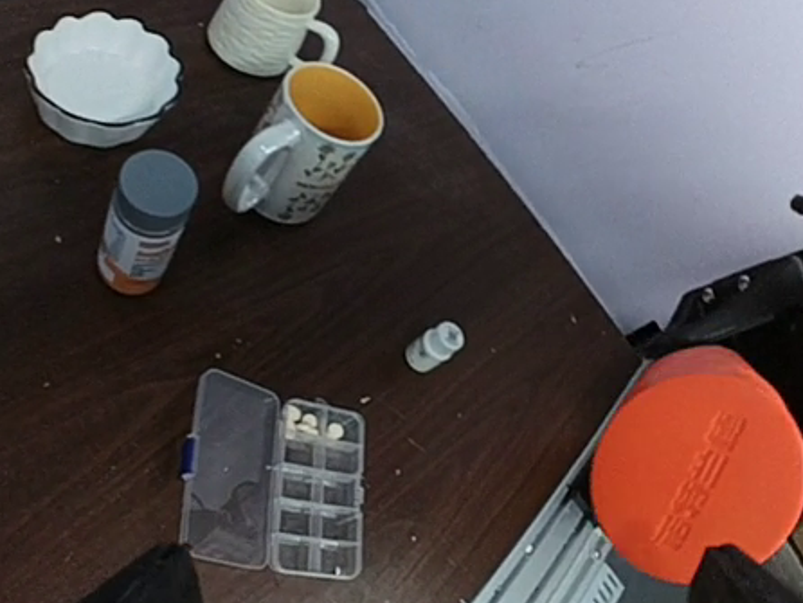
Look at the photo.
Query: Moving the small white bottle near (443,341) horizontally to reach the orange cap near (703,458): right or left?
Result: Right
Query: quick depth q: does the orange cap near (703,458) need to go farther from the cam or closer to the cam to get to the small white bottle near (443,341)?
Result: Farther
